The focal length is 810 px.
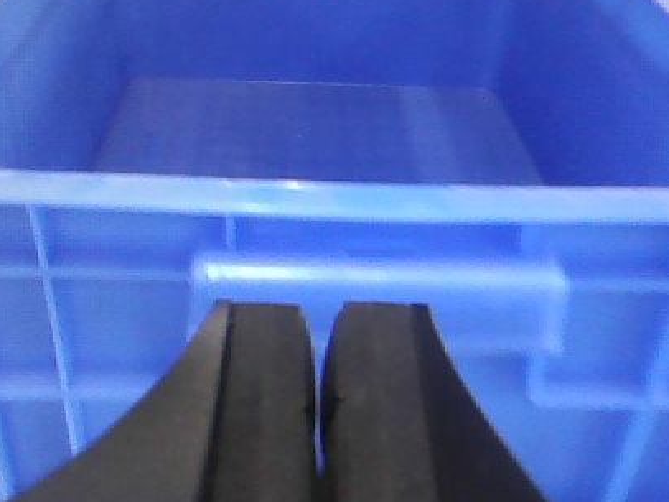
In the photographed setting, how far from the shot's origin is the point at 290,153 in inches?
21.61

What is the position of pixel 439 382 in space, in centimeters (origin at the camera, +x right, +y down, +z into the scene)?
(1.2, 1.5, 9.8)

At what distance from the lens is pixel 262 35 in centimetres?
61.4

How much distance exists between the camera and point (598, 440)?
0.297 meters

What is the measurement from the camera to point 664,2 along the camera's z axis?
0.375m

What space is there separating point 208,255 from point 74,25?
0.959 ft

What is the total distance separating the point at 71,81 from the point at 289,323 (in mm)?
393

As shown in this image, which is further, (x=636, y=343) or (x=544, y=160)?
(x=544, y=160)

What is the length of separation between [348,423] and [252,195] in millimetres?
142

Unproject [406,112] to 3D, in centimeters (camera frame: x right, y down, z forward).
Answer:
(5.4, -10.4, 60.8)

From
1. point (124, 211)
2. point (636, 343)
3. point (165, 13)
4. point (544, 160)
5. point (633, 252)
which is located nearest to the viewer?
point (124, 211)

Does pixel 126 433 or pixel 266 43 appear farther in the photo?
pixel 266 43

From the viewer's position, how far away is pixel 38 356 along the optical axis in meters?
0.263

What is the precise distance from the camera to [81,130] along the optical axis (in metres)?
0.487

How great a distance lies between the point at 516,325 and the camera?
24.2 centimetres

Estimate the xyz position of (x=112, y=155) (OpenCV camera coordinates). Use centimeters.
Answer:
(-14.8, -6.4, 53.4)

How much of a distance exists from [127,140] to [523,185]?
26.6cm

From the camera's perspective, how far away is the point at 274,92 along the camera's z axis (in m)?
0.622

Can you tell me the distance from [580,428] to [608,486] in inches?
1.34

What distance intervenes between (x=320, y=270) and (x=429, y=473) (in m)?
0.150

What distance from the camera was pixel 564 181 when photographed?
495mm

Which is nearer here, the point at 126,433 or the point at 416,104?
the point at 126,433

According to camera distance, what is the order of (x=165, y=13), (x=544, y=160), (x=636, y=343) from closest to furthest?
(x=636, y=343) < (x=544, y=160) < (x=165, y=13)
